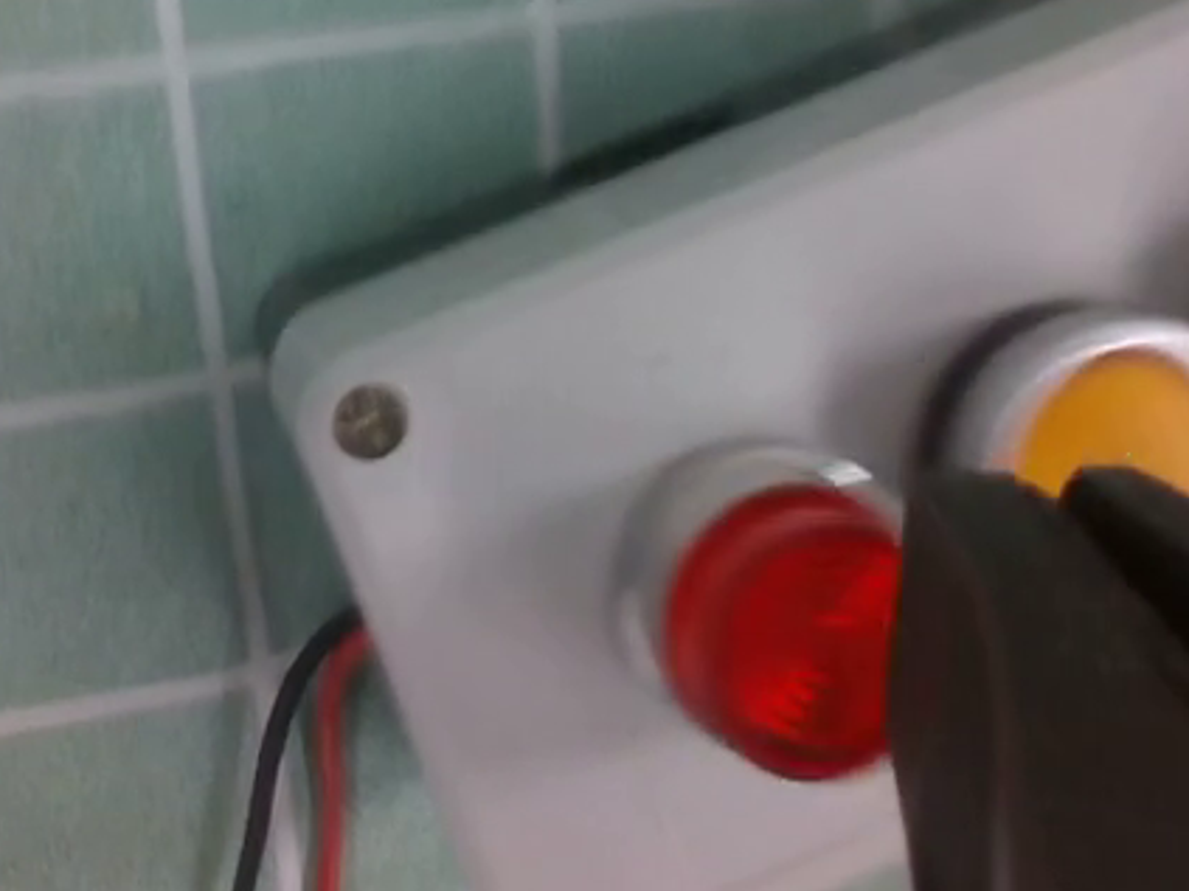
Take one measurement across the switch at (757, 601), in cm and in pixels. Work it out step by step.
Actual size ≈ 2.8 cm
Endpoints: (746, 759), (769, 445)
Apparent size = √((769 − 746)² + (759 − 445)²) = 315 px
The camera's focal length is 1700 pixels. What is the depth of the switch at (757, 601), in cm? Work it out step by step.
Depth = focal length × actual size ÷ apparent size = 1700 × 2.8 ÷ 315 = 15.1 cm
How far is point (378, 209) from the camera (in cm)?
21.9
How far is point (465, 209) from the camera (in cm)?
22.1
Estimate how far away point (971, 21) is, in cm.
22.6
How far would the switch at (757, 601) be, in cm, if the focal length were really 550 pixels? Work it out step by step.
Depth = focal length × actual size ÷ apparent size = 550 × 2.8 ÷ 315 = 4.9 cm
